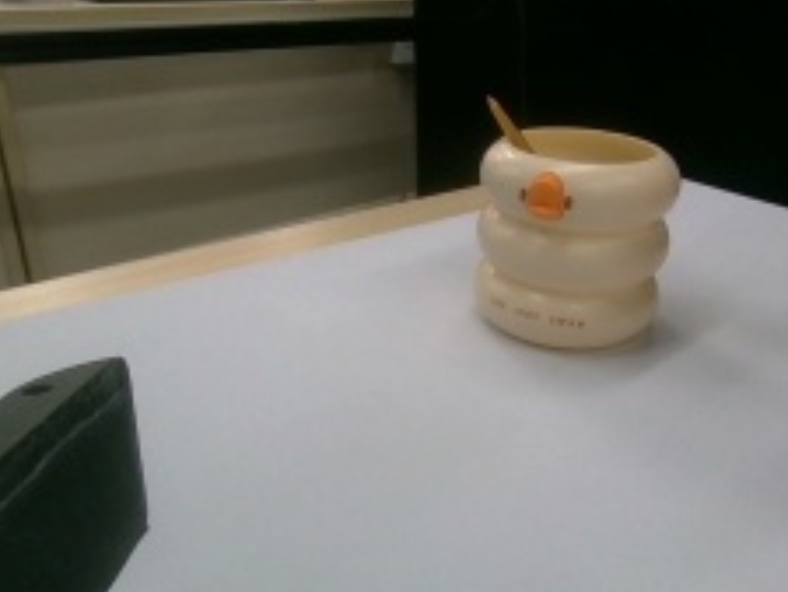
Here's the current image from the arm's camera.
estimated width of the cream holder:
9.4 cm
